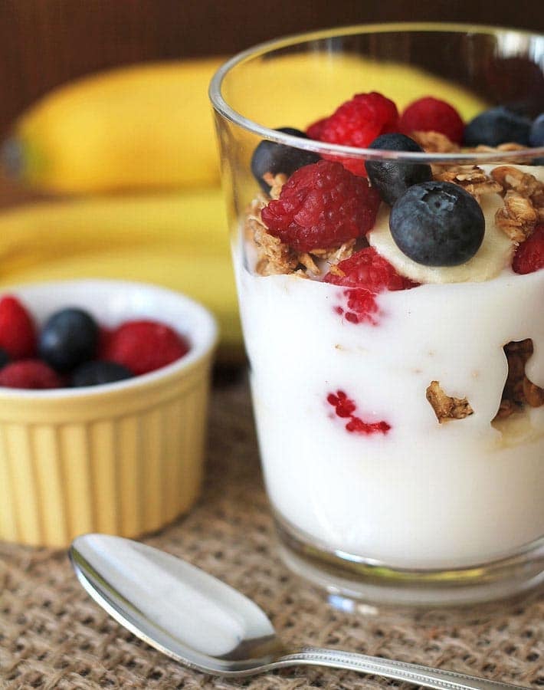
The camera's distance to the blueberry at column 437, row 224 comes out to 247 millimeters.
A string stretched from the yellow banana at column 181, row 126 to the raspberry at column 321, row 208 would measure 200 millimeters.
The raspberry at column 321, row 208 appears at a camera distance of 256 millimeters.
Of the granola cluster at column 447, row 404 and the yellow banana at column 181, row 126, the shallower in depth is the granola cluster.
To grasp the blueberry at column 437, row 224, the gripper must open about 16 millimeters.
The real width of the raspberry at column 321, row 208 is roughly 15 millimeters.
